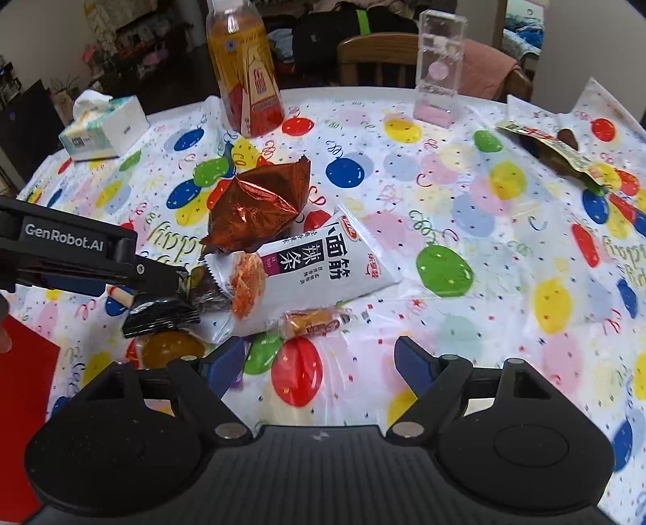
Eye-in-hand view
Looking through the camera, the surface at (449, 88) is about 28.1cm away.
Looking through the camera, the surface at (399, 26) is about 117.9cm away.
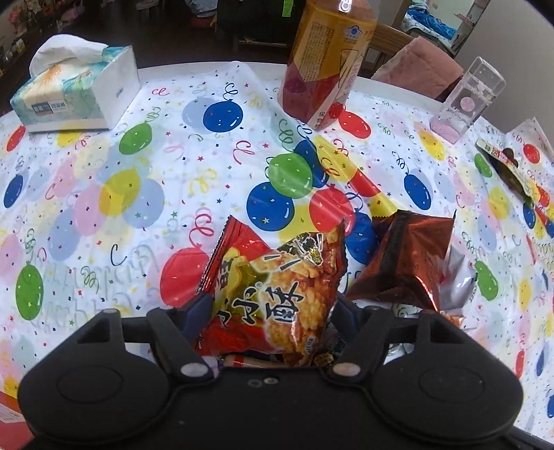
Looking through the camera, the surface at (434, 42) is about 184.4cm away.
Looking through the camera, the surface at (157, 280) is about 18.0cm away.
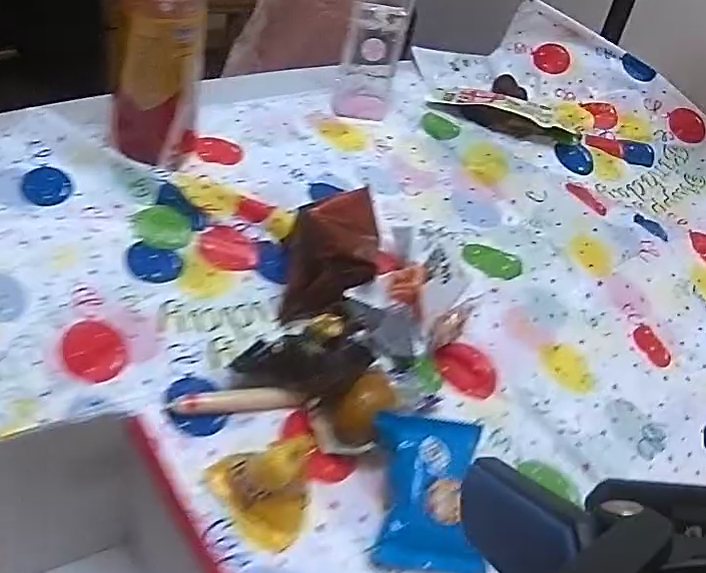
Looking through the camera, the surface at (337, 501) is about 39.5cm away.
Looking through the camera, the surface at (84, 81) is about 187.5cm away.
